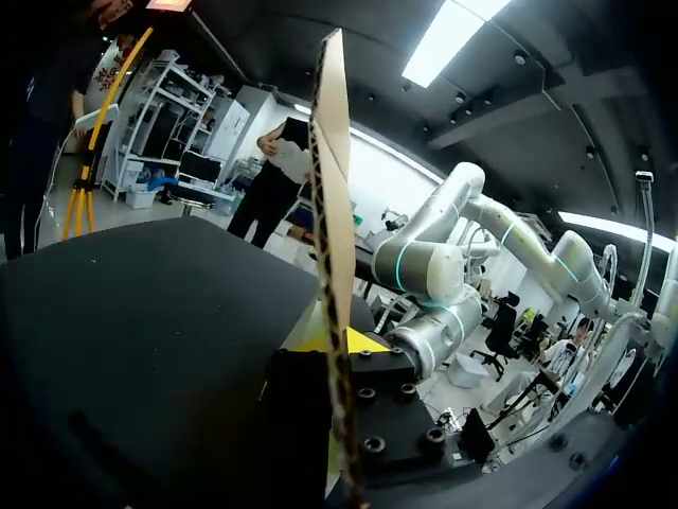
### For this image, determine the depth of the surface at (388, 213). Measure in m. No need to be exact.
4.8 m

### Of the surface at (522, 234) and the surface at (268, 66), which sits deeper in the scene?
the surface at (268, 66)

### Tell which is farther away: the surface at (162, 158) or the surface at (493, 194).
the surface at (493, 194)

